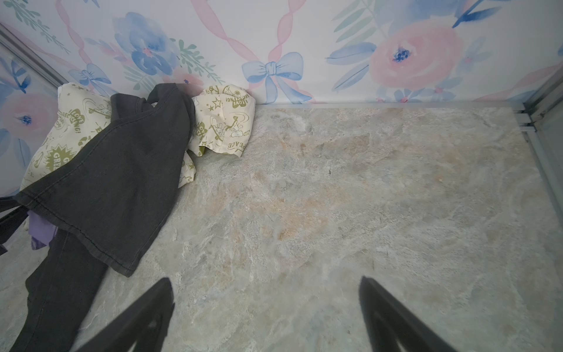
width of the cloth seen at <223, 104> in scene = 133 mm
viewer distance to the cloth seen at <223, 104> = 470 mm
real distance the cream printed fabric seen at <85, 109> to the cloth seen at <223, 104> = 275 mm
